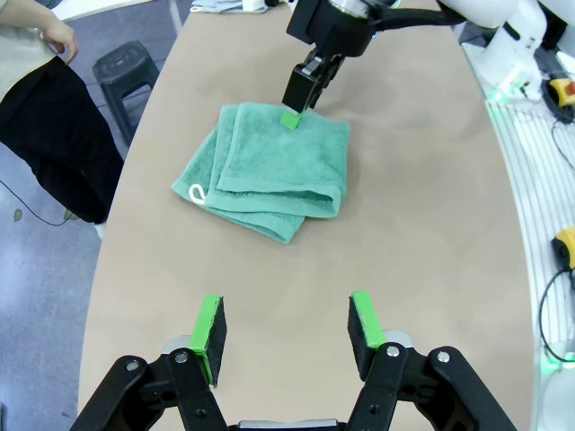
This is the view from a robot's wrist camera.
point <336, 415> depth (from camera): 12.3 in
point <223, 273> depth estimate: 14.9 in
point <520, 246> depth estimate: 15.1 in
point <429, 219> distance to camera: 15.8 in
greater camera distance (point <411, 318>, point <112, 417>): point <411, 318>
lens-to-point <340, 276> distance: 14.8 in
